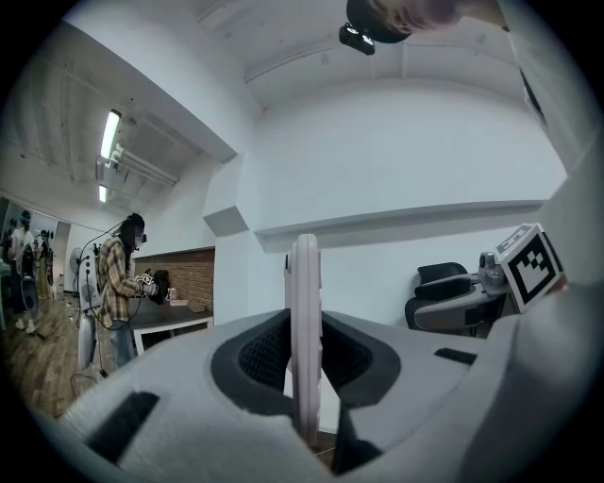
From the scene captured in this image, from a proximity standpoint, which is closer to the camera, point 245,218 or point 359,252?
point 359,252

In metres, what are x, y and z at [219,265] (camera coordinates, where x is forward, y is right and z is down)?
(1.053, -0.670, 0.207)

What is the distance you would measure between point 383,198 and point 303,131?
35.64 inches

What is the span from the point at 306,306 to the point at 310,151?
1157 mm

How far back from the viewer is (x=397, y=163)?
2.386 feet

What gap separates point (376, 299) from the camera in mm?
776

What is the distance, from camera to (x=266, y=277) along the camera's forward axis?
3.541ft

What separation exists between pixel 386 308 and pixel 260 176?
4.358 ft

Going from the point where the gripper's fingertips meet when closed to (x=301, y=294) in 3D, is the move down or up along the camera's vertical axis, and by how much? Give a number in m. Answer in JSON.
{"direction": "up", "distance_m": 0.020}

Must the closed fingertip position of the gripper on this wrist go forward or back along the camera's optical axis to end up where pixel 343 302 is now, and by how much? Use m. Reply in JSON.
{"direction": "forward", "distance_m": 0.732}

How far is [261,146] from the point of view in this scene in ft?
3.97

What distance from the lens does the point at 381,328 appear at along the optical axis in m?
0.07

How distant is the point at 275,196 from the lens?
1.01 meters

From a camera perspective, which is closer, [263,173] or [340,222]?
[340,222]

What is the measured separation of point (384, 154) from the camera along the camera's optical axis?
76.9 centimetres

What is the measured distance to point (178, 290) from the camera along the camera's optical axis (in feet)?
5.16

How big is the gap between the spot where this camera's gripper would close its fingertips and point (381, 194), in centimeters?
83.3

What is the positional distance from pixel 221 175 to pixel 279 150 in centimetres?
54.5

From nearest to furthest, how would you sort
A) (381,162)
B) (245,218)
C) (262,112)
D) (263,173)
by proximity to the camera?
(381,162) → (245,218) → (263,173) → (262,112)

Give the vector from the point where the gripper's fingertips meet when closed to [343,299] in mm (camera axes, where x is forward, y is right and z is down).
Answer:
(735, 259, 324)

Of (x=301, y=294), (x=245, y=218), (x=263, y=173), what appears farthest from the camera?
(x=263, y=173)

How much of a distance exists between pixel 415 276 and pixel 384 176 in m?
0.64

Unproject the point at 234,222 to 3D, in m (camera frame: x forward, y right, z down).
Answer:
(0.980, -0.493, -0.133)

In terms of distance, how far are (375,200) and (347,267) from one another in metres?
0.44

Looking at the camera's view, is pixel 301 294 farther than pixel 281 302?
No

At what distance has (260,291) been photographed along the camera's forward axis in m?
0.99

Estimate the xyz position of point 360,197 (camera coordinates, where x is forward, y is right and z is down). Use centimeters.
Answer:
(77.9, 34.0, -25.0)
